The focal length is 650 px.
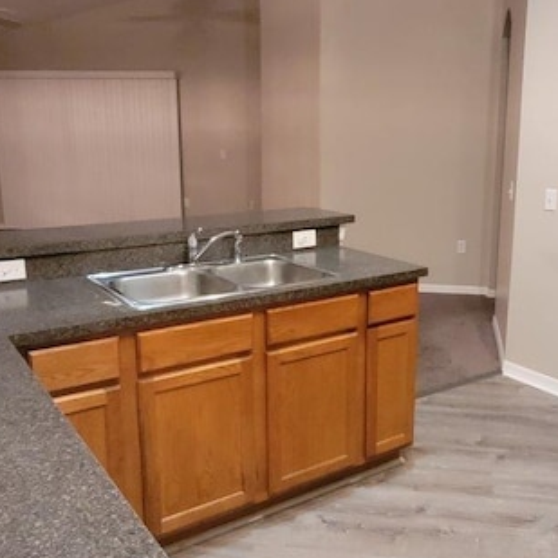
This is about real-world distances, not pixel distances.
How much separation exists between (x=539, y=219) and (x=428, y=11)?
241 cm

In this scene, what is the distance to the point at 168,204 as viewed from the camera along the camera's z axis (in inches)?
359

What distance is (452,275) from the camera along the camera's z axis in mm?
5503

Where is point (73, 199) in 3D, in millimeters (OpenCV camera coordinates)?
(-2797, -1123, 9671)

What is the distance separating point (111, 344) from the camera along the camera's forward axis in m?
2.10

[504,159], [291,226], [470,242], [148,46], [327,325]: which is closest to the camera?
[327,325]

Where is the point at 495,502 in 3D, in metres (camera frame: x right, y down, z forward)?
(0.87, 0.90, 2.54)

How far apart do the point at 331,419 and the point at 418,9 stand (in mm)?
3682

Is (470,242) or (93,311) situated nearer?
(93,311)

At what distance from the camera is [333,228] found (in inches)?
125

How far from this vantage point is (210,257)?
113 inches

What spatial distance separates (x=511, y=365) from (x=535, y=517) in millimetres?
1401

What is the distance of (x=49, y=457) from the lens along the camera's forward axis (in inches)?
49.1

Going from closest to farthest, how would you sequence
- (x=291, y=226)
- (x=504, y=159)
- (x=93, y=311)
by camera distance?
(x=93, y=311)
(x=291, y=226)
(x=504, y=159)

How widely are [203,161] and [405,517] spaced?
267 inches

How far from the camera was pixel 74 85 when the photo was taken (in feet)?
30.3

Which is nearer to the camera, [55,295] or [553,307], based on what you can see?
[55,295]

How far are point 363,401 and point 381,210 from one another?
9.43 feet

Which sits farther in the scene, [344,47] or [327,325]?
[344,47]

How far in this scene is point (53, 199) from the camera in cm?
979

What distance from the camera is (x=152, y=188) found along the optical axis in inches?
358

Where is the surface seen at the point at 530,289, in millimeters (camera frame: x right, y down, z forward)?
(1406, 59, 3485)

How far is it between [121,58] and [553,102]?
22.6ft
